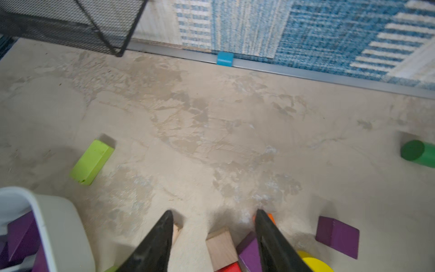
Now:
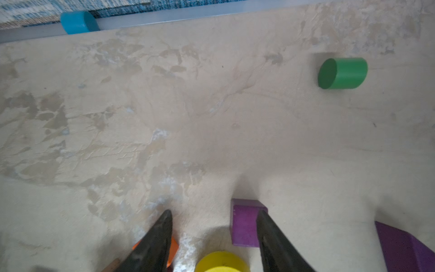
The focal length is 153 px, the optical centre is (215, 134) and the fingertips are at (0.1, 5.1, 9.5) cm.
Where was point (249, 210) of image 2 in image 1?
[347, 228]
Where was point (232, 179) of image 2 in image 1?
[321, 201]
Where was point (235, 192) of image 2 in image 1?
[322, 212]
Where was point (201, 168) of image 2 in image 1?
[298, 184]
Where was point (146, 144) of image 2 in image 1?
[260, 153]
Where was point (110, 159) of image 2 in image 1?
[233, 155]
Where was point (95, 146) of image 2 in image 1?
[224, 142]
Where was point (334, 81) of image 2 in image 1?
[419, 158]
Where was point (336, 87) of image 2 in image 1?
[418, 162]
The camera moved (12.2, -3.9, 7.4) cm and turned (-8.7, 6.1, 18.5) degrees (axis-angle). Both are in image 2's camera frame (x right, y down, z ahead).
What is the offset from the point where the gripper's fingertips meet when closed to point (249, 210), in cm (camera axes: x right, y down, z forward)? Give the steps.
Same point in image 1: (347, 228)
Lens distortion: small
Corrected for the turn = (347, 228) rotated by (8.7, -6.1, -18.5) degrees = (331, 156)
Shift in x = 331 - 249 = 82 px
Pixels from centre = 331 - 215 = 116 px
Depth = (focal length * move right - pixels from centre * move ahead) / shift = (153 * 12.2 - 116 * 7.4) / 82 = (1866.6 - 858.4) / 82 = 1008.2 / 82 = 12.3 cm
Right of the camera ≈ 2.8 cm
Down from the camera ≈ 5.7 cm
From the fingertips = (right, down, depth) - fingertips = (2.8, 5.7, 12.3) - (0.1, 5.1, 9.5) = (2.7, 0.6, 2.8) cm
Is that point where the fingertips would close? no
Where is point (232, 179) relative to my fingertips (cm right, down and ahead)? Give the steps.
Same point in image 1: (321, 201)
Lens distortion: small
Corrected for the turn = (321, 201) rotated by (8.7, -6.1, -18.5) degrees = (306, 142)
Shift in x = 306 - 232 = 74 px
Pixels from centre = 306 - 215 = 91 px
Depth = (focal length * move right - pixels from centre * move ahead) / shift = (153 * 12.2 - 91 * 7.4) / 74 = (1866.6 - 673.4) / 74 = 1193.2 / 74 = 16.1 cm
Right of the camera ≈ 1.8 cm
Down from the camera ≈ 4.4 cm
From the fingertips = (right, down, depth) - fingertips = (1.8, 4.4, 16.1) - (0.1, 5.1, 9.5) = (1.7, -0.7, 6.6) cm
Is that point where the fingertips would close? no
